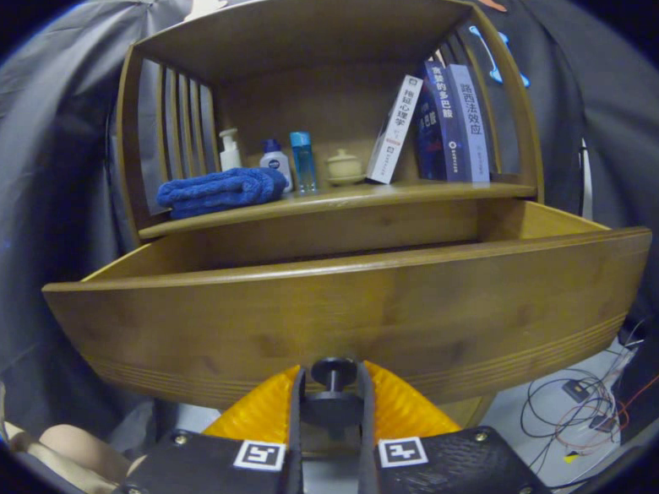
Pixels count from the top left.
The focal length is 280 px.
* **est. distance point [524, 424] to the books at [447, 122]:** 94.9 cm
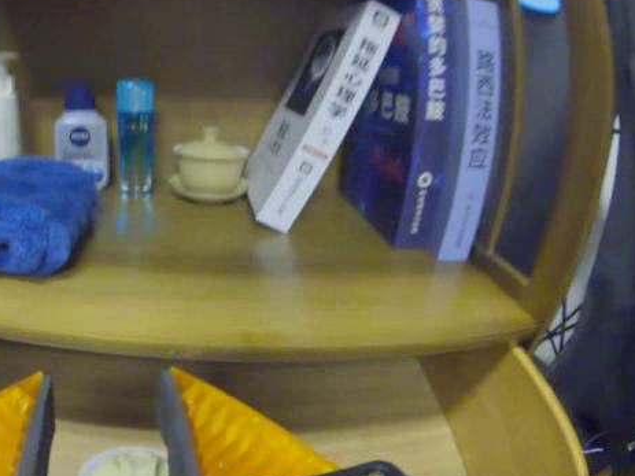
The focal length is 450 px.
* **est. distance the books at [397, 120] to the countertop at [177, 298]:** 26.6 cm
